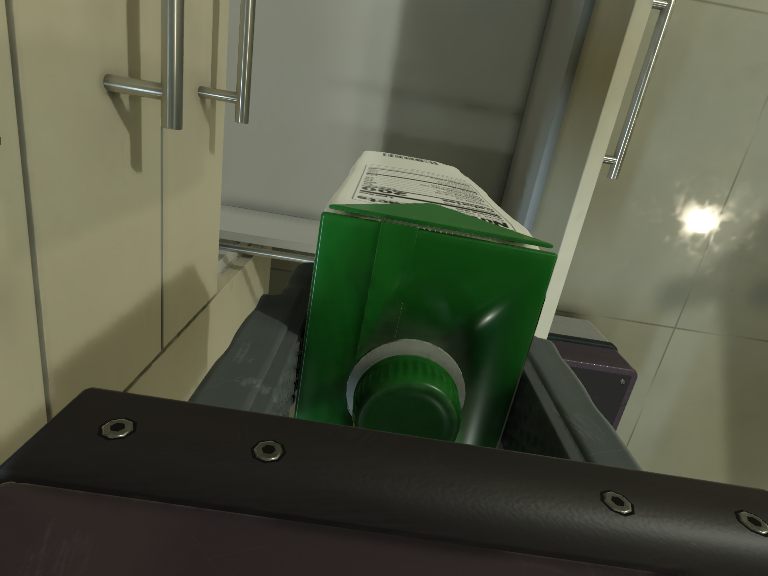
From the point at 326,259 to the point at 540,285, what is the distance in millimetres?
52

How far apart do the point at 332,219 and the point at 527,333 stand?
5.6 cm

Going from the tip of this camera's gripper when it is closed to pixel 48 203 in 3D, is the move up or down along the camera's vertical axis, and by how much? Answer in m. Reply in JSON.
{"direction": "up", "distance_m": 0.051}

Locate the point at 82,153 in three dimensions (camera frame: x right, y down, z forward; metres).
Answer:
(-0.170, -0.076, 0.268)

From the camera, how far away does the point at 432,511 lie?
61mm

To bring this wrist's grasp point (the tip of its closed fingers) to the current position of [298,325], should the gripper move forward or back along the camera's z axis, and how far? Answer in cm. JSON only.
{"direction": "back", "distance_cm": 5.7}

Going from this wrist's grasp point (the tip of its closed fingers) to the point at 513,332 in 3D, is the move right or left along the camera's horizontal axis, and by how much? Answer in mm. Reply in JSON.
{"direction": "right", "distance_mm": 26}

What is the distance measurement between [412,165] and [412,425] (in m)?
0.15

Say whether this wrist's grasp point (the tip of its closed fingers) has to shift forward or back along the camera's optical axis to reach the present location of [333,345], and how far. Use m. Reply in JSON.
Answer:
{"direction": "back", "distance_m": 0.064}

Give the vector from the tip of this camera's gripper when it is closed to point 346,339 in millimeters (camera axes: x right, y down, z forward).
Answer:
(-16, 6, -64)

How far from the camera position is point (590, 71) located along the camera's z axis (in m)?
0.53

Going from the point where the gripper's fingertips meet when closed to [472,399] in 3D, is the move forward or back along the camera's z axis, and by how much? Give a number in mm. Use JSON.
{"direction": "back", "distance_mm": 59}

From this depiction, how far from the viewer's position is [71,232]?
0.884ft

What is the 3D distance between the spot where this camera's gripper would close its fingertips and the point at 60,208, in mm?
201

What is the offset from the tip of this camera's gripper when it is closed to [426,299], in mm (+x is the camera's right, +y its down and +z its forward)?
(4, -5, -68)

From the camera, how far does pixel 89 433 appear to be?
6.3cm

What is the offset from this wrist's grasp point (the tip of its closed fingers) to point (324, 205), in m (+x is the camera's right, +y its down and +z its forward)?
(-0.104, -0.143, 0.595)

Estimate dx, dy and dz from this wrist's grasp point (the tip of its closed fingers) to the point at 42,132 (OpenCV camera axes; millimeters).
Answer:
(-175, -84, 49)

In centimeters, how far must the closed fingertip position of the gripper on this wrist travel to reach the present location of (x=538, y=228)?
48.2

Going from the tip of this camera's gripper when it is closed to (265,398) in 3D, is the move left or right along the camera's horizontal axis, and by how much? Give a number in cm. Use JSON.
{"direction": "left", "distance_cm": 3.0}
